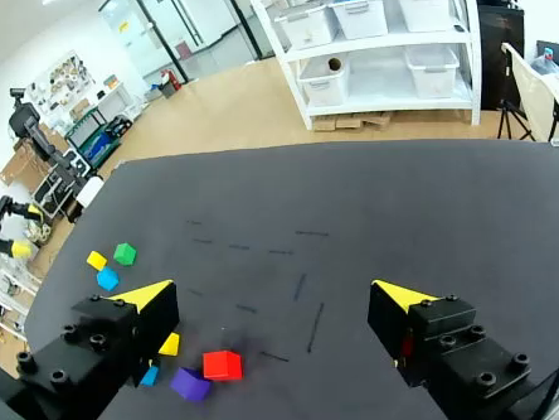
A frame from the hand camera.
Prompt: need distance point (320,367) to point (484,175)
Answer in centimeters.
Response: 31.7 centimeters.

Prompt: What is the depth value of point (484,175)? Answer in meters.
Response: 0.283 meters.

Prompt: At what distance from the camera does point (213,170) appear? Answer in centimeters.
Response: 52.8 centimeters.

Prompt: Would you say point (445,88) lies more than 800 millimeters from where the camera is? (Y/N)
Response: Y.

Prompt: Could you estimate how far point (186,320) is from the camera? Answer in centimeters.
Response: 32.8 centimeters.

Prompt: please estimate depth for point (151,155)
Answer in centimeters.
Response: 267.3 centimeters.

